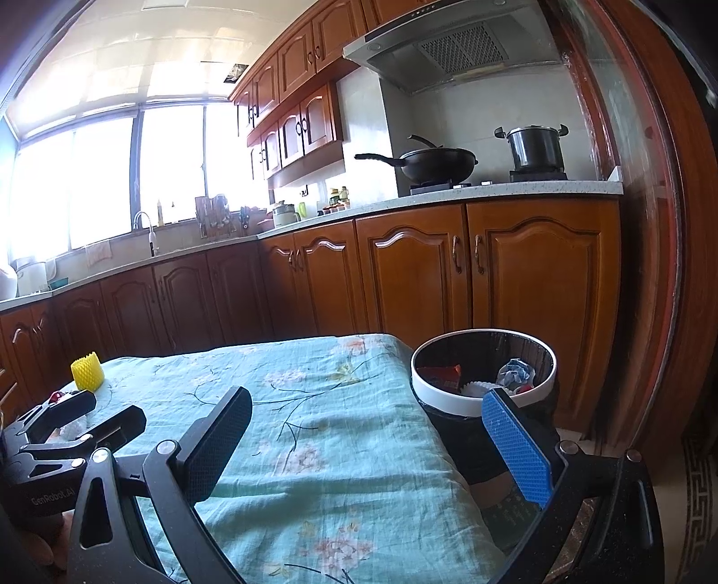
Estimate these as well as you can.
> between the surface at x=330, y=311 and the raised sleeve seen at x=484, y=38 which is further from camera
This photo doesn't show any raised sleeve.
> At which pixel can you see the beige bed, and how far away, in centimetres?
This photo doesn't show any beige bed.
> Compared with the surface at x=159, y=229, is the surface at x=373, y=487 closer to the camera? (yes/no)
yes
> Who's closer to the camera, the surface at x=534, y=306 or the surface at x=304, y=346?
the surface at x=304, y=346
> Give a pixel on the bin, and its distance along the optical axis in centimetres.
x=457, y=401, 27 centimeters
